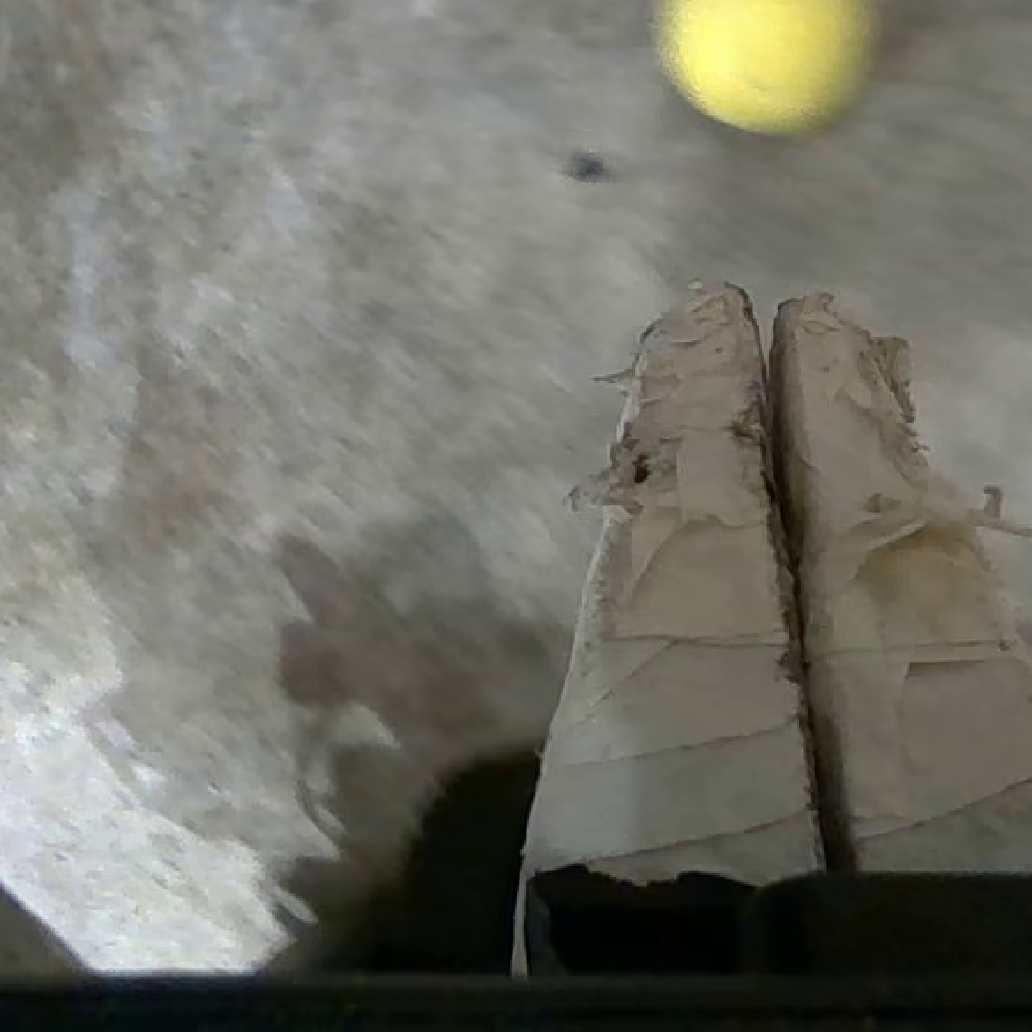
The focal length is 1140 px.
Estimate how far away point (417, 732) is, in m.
0.615
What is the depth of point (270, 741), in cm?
65.5
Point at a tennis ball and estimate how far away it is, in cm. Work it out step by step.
Pixel: (766, 23)
Opposite edges: (660, 0), (871, 52)
Apparent size = √((871 − 660)² + (52 − 0)²) = 217 px
Real size ≈ 7.0 cm
Depth = focal length × real size ÷ apparent size = 1140 × 7.0 ÷ 217 = 36.8 cm
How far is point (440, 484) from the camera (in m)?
0.538
